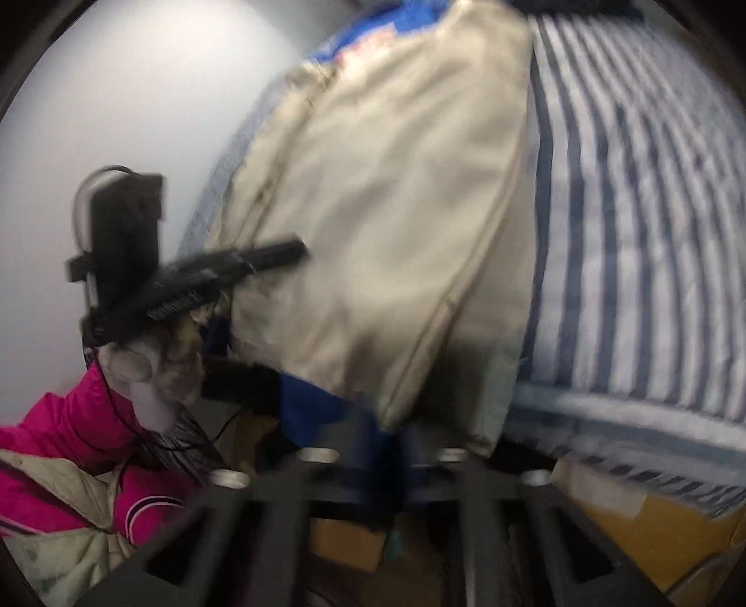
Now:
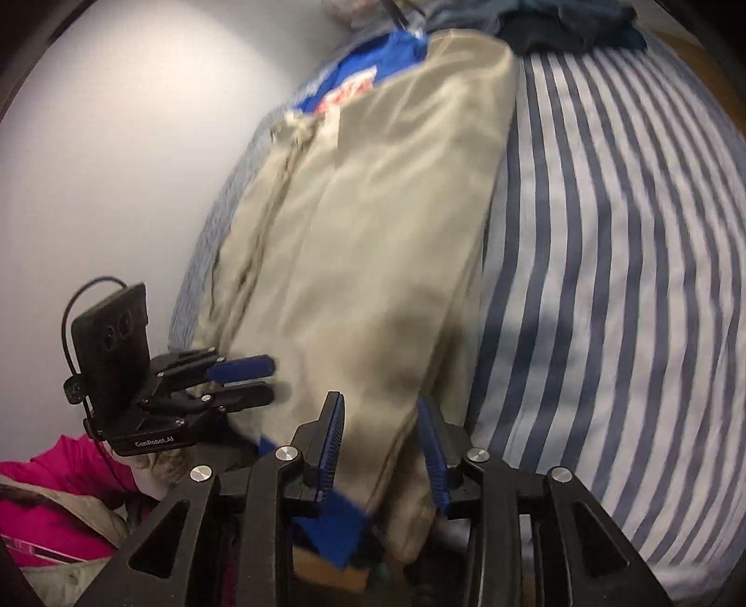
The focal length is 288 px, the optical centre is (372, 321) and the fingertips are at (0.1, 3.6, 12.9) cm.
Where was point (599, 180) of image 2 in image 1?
[611, 93]
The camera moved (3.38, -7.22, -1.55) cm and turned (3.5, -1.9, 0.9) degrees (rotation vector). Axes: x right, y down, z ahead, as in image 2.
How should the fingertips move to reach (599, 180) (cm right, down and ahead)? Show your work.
Same point in image 1: (611, 93)
Lens distortion: too large to triangulate
Estimated depth ≈ 12.5 cm
Right of the camera ≈ 14.7 cm
Down from the camera ≈ -9.1 cm
Offset = (right, down, depth) - fingertips = (14.7, -9.1, 12.5) - (0.1, 3.6, 12.9) = (14.6, -12.7, -0.4) cm
If I closed now, would that point be between the fingertips? no
